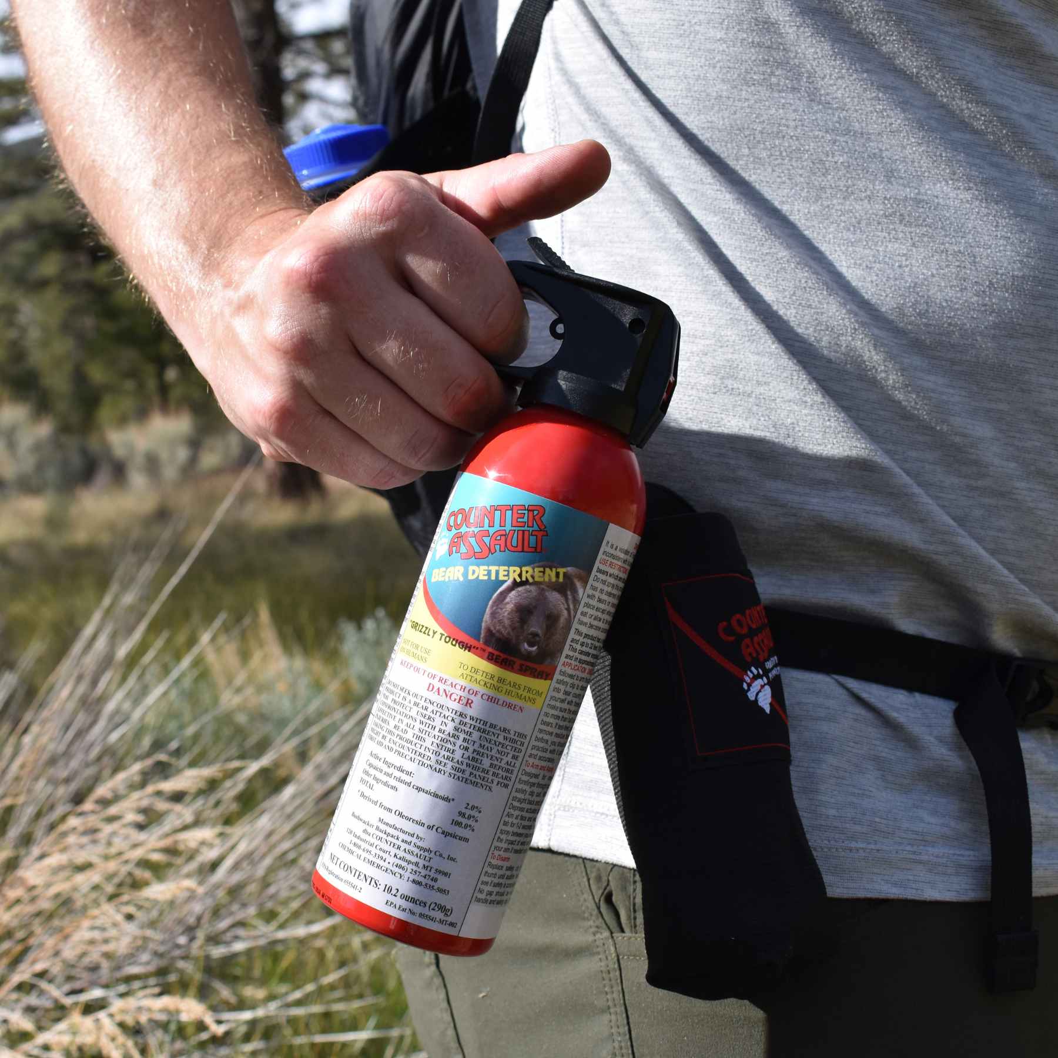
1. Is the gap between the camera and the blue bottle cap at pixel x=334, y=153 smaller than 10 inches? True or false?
False
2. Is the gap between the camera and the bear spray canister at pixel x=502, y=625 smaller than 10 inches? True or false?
False
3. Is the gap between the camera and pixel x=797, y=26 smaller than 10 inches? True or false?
False
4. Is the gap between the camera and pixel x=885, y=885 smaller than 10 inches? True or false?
False
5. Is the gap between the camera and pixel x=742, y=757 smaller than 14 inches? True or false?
False
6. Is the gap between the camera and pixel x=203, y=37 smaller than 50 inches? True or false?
True
